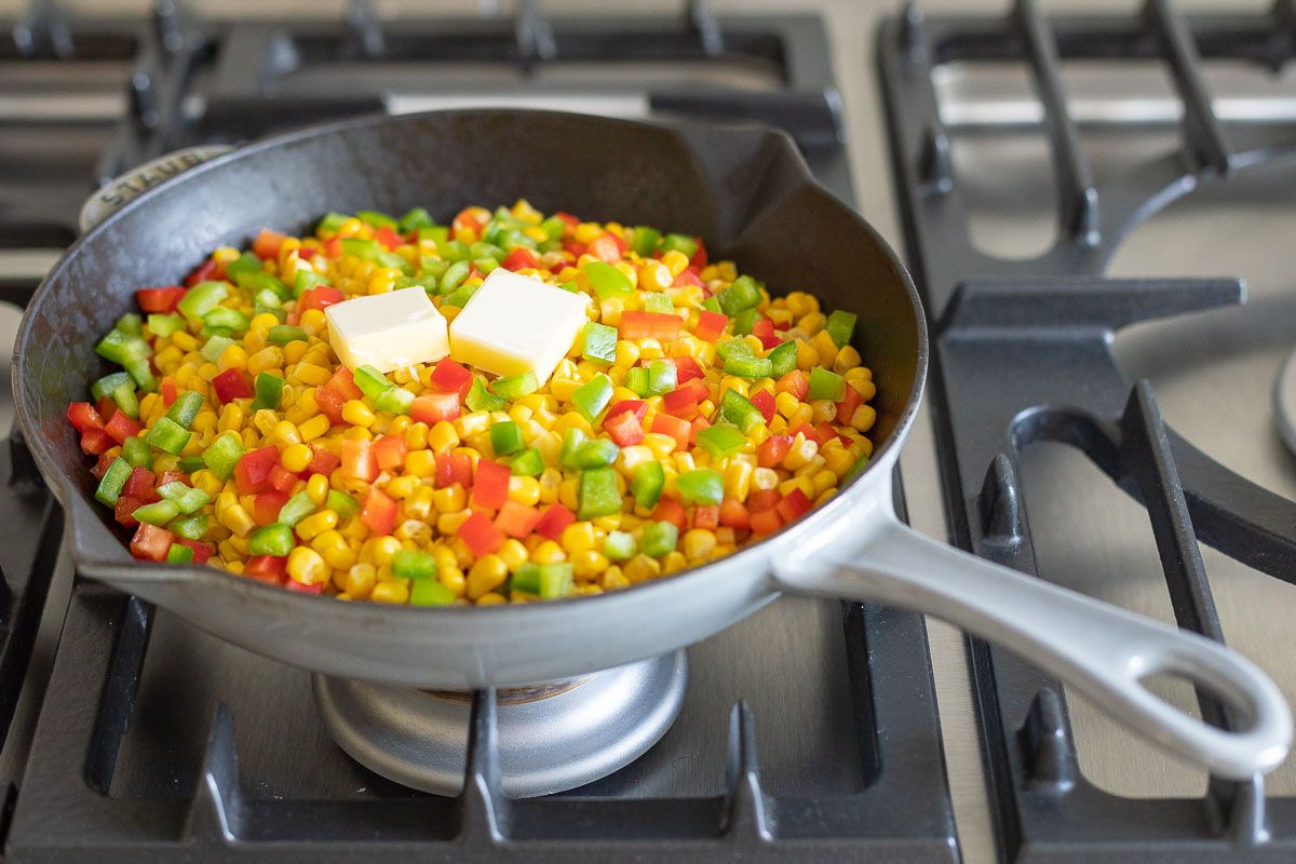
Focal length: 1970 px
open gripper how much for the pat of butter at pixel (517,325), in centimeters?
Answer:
4.0 cm.
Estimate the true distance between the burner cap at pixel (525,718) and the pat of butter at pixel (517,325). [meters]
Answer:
0.115 m.
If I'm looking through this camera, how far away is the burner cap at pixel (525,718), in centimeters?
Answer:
56.3 cm.
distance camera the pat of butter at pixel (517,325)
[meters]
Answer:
0.581 m.
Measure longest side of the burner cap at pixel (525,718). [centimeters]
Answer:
9.9 cm.
